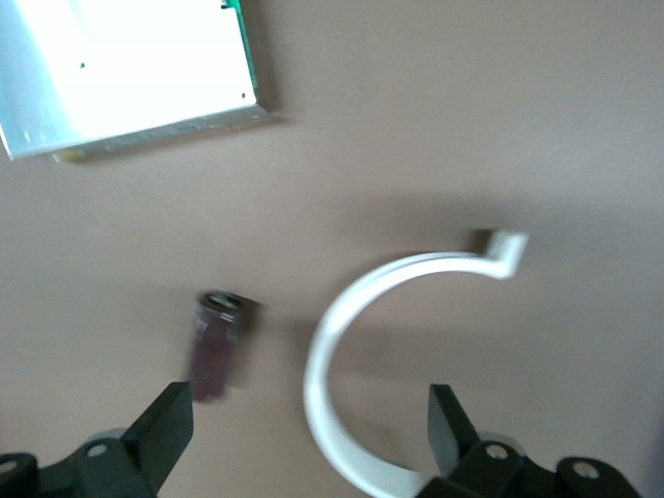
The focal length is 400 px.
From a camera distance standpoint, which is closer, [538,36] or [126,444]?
[126,444]

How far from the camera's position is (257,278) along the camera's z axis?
0.820 ft

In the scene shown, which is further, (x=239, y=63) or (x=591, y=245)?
(x=591, y=245)

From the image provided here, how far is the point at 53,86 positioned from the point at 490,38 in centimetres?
22.6

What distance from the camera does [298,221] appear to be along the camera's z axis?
0.242 metres

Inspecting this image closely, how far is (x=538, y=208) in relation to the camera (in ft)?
0.779

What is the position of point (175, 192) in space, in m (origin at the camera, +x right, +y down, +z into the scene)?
(-0.096, -0.037, 0.240)

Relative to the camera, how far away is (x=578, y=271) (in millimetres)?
245

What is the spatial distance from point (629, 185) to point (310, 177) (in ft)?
0.613

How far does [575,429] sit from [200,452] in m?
0.255

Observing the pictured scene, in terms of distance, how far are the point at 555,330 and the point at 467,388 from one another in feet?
0.219

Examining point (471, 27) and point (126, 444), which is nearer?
point (126, 444)

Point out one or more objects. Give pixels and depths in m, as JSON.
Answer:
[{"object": "dark capacitor", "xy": [217, 344], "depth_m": 0.236}, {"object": "white curved clip", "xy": [317, 374], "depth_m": 0.239}]

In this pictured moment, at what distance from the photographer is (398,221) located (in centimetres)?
24.1

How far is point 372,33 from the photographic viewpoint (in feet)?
0.721

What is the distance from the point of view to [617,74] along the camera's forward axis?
222mm

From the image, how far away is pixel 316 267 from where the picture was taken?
0.813 ft

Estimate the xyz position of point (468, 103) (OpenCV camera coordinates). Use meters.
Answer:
(0.075, -0.085, 0.226)
